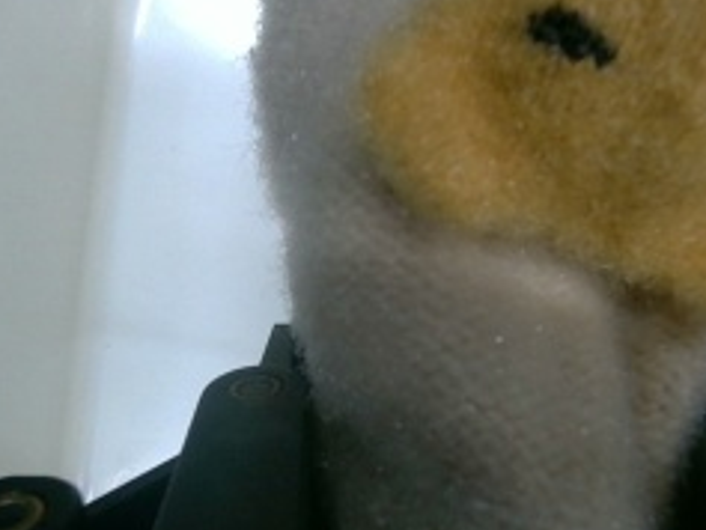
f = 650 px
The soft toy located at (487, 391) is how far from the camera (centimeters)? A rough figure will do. around 6 centimeters
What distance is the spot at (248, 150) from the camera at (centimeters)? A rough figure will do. around 21 centimeters
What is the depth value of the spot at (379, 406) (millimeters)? around 67 millimeters
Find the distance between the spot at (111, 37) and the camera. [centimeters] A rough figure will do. around 20 centimeters
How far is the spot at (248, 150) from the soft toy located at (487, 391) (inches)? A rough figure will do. around 6 inches
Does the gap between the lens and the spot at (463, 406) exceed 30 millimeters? yes
